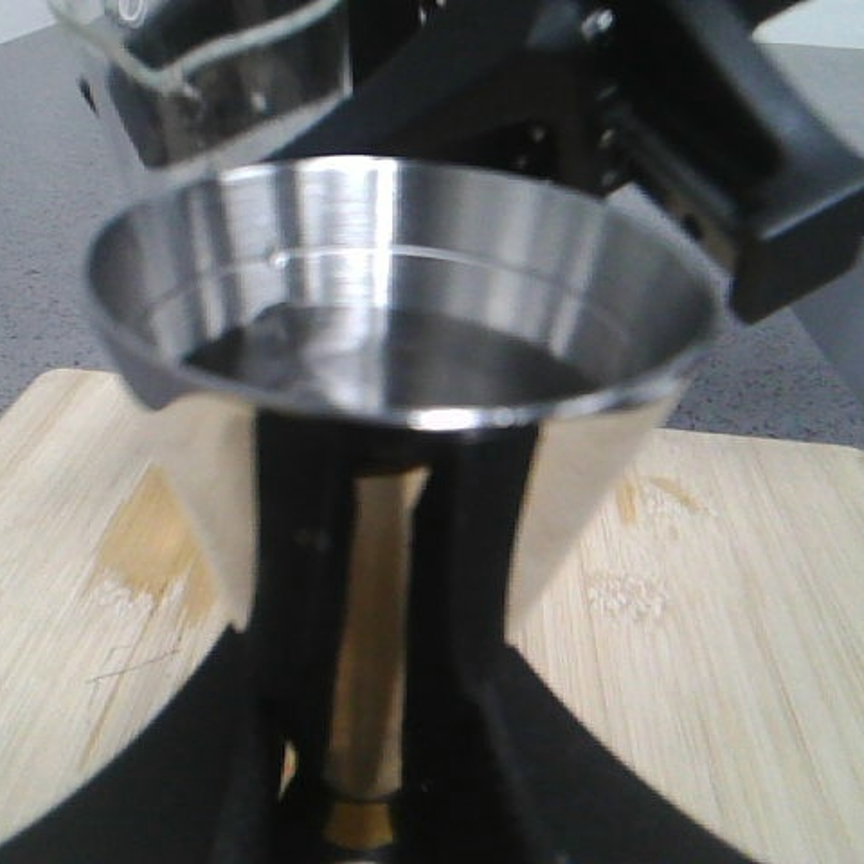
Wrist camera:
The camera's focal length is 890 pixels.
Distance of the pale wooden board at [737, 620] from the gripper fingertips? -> 13.8 centimetres
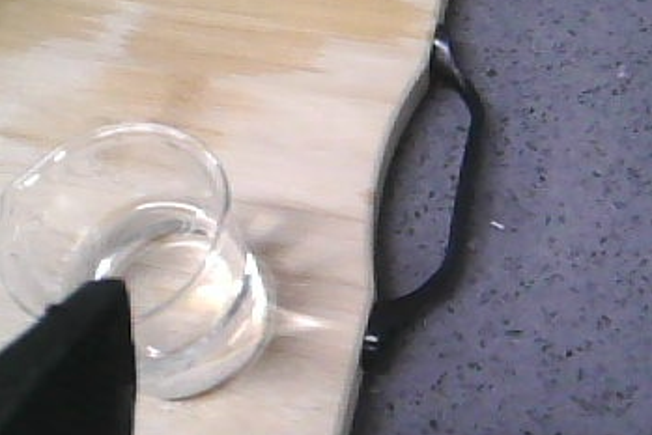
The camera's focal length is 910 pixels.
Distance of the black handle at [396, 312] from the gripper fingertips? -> 13.5 centimetres
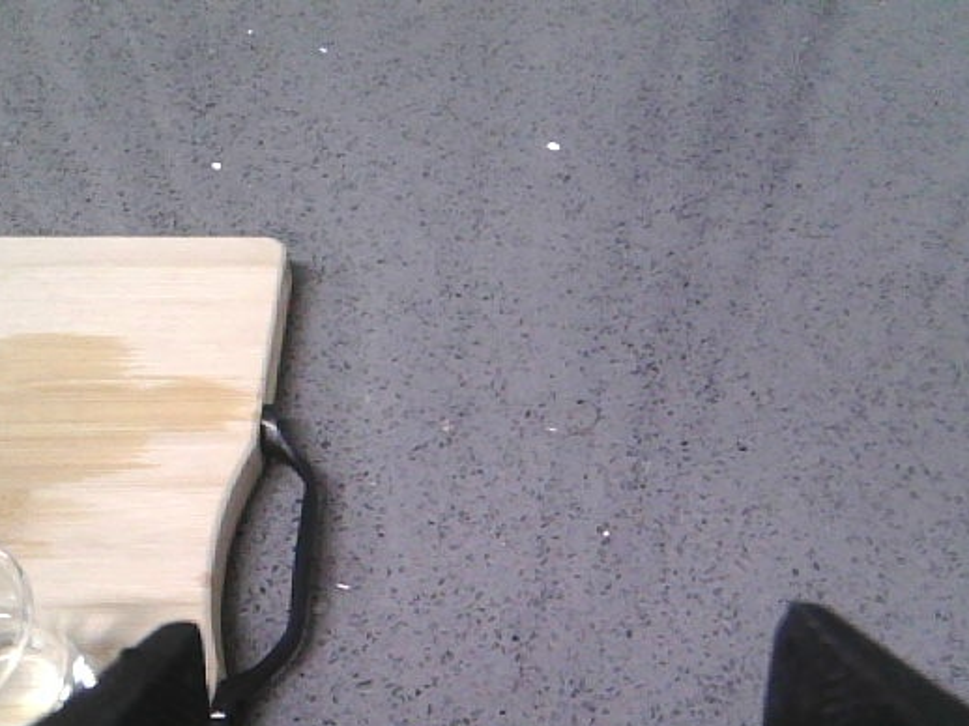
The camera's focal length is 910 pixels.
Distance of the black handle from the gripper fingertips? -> 16.2 centimetres
